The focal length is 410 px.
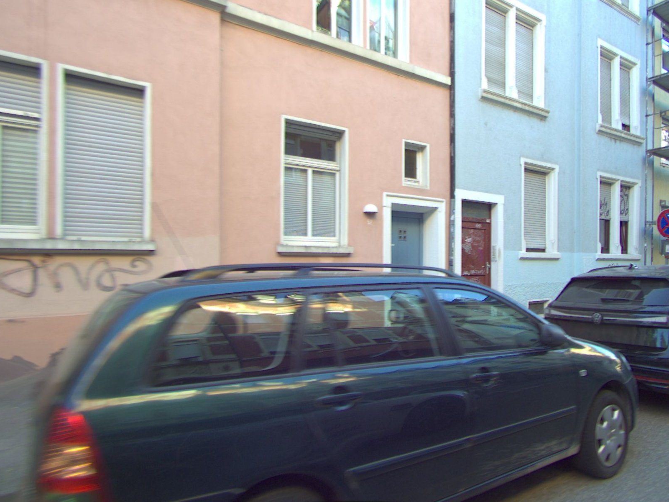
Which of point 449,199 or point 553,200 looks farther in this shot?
point 553,200

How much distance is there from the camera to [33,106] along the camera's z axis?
4.92 metres

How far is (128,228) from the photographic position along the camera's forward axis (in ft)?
17.8

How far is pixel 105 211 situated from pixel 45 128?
1.05 m

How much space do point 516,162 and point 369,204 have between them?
14.3 ft

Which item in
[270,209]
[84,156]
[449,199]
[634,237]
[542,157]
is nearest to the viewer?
[84,156]

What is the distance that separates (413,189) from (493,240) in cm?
250

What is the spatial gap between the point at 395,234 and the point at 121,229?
4750 millimetres

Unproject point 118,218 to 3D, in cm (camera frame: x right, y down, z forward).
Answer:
(-271, -39, 534)

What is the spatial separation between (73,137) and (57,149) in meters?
0.26

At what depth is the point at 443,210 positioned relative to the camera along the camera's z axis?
8142mm

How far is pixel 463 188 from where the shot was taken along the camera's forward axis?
27.5 feet

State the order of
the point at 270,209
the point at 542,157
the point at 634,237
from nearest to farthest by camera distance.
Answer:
the point at 270,209
the point at 542,157
the point at 634,237

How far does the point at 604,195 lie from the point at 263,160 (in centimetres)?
1000

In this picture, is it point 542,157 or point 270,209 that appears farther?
point 542,157

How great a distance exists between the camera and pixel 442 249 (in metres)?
8.12

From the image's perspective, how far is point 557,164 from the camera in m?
10.2

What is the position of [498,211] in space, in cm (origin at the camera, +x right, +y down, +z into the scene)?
(363, -84, 894)

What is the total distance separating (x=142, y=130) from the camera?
530cm

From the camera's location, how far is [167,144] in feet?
17.9

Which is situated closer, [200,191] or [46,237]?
[46,237]

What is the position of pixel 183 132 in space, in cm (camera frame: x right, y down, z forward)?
(-199, -151, 558)

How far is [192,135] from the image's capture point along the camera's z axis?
5.62 meters
